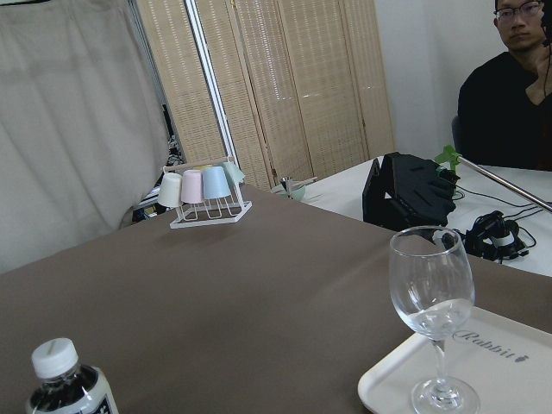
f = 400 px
Along the camera's viewing axis, the surface at (472, 247) is 775 mm out.
In this photo, of the surface at (346, 90) and the surface at (481, 208), the one closer to the camera is the surface at (481, 208).
Of the surface at (282, 207) and the surface at (295, 153), the camera is closer to the surface at (282, 207).
